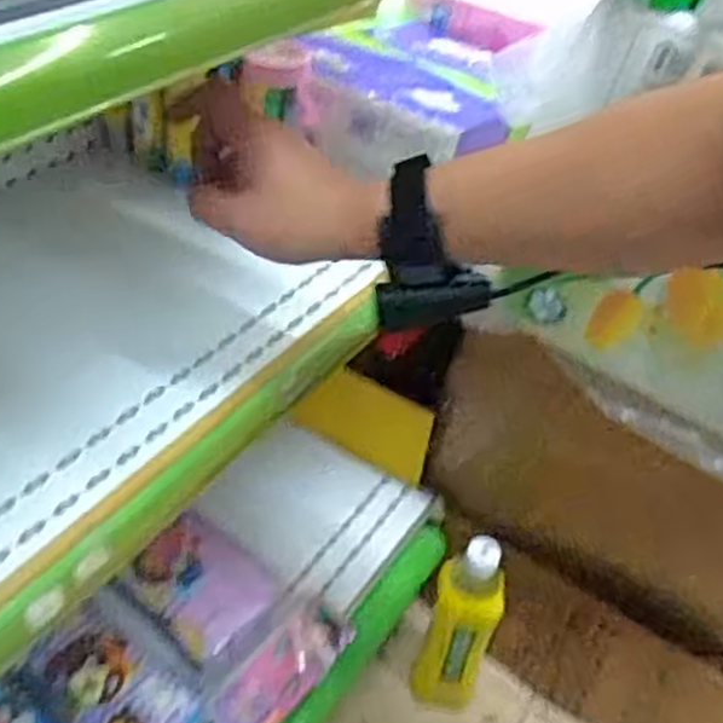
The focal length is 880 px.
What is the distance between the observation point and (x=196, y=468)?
535 millimetres

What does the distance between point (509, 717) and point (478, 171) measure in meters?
0.66

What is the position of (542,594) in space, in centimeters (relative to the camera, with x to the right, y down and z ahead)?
(18.2, 23.5, 93.0)

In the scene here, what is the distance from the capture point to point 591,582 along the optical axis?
90.5 cm

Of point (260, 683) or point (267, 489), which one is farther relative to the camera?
point (267, 489)

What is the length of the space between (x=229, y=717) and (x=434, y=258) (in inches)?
16.99

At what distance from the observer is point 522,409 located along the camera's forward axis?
2.782ft

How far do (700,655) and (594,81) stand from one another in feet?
1.82

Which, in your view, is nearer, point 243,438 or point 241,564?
point 243,438

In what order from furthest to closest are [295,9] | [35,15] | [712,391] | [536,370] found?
[536,370]
[712,391]
[295,9]
[35,15]

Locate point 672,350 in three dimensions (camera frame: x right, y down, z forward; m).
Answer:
(0.231, -0.010, 0.675)

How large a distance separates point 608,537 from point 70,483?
1.827 feet

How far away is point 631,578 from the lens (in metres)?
0.88

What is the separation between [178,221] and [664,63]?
39.5 cm

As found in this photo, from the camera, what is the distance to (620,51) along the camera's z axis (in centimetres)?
58.4

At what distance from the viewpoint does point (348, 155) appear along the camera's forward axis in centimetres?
77.2

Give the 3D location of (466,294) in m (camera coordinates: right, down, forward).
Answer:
(0.062, -0.041, 0.528)

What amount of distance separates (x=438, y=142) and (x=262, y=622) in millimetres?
437

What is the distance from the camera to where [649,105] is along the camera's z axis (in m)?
0.45

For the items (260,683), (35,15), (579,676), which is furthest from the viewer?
(579,676)

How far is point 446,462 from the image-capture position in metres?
0.93

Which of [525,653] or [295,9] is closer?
[295,9]

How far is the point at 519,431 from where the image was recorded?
0.86m
